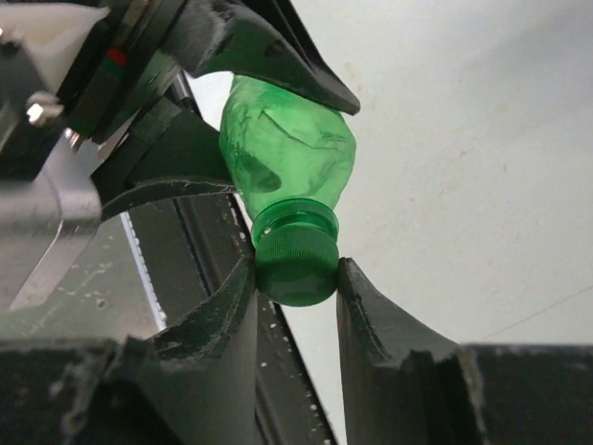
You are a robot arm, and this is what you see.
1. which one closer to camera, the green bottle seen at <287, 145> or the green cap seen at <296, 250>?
green cap
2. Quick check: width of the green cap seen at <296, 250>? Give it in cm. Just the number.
2.6
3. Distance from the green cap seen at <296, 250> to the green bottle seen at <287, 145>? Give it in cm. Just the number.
5.0
